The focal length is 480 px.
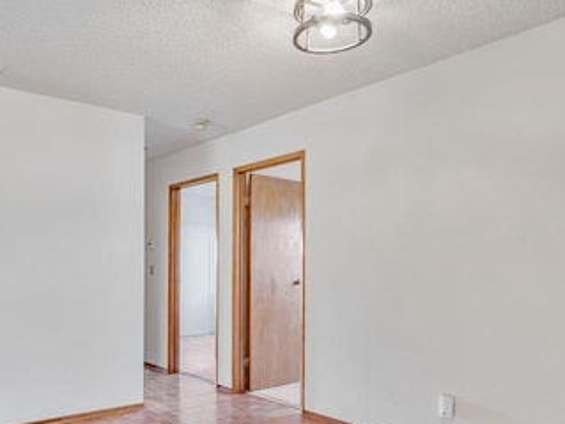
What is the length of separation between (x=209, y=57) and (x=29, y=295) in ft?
6.62

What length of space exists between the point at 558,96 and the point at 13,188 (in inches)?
128

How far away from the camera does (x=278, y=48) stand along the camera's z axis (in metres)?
2.97

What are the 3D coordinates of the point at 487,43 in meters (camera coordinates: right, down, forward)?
(1.08, -0.91, 3.17)

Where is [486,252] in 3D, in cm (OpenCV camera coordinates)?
(111, 26, 306)

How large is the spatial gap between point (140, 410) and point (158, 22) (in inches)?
111

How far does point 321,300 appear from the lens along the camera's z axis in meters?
3.75

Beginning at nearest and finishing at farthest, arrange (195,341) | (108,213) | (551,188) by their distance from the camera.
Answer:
(551,188)
(108,213)
(195,341)

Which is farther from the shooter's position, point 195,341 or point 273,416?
point 195,341

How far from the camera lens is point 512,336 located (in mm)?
2907

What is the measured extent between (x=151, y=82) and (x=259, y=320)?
2.37m

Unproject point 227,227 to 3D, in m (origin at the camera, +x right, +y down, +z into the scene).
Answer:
(-0.55, 0.16, 4.55)

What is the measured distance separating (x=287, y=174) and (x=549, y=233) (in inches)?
107

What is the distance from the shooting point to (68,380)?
321 cm

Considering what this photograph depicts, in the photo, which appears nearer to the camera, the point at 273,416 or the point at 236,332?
the point at 273,416

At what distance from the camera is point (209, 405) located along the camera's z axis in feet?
12.6

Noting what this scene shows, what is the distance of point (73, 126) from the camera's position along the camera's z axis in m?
3.50

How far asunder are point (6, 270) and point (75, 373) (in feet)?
3.09

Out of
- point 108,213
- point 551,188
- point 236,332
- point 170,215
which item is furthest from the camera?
point 170,215

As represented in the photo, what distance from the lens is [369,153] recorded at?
3630mm

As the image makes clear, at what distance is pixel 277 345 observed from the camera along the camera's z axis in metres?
4.67

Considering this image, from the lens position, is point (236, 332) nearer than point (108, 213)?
No

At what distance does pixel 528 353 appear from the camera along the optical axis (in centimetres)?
284
